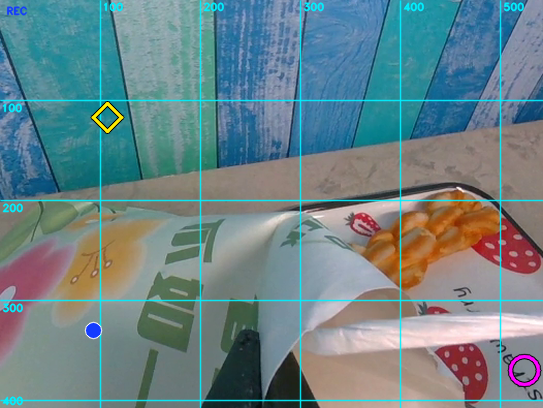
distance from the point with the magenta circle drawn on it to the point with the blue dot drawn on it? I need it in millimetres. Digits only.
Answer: 352
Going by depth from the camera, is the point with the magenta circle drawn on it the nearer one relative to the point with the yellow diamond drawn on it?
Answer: yes
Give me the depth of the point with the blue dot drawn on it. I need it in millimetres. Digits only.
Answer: 145
